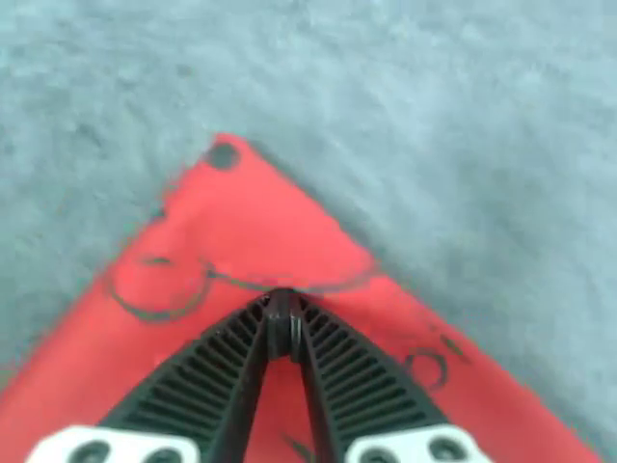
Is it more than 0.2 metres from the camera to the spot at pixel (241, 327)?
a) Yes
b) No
b
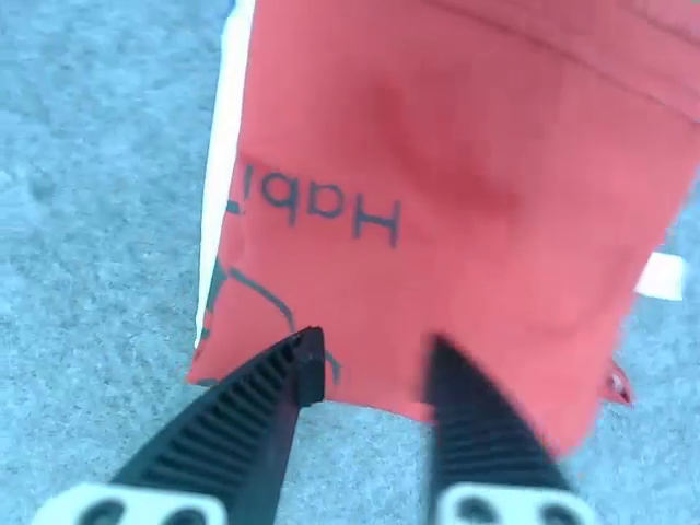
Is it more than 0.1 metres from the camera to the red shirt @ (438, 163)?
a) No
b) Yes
b
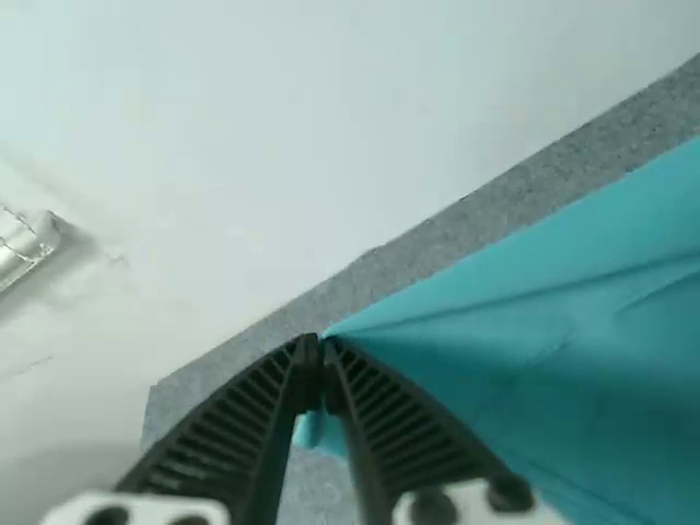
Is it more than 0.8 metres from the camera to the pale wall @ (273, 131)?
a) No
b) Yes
a
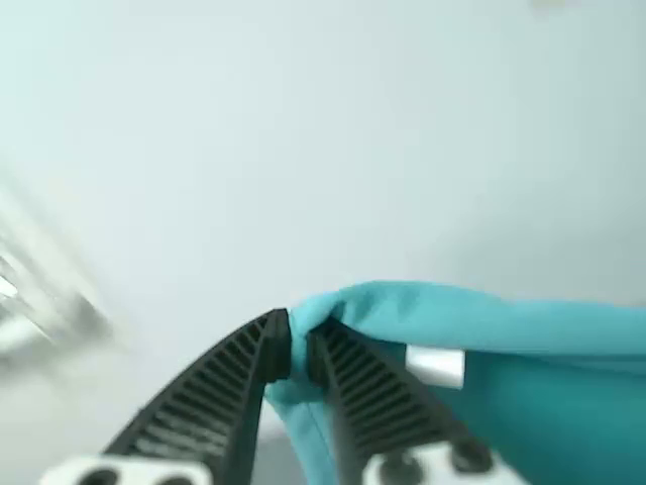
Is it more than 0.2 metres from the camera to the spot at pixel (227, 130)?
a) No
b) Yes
b
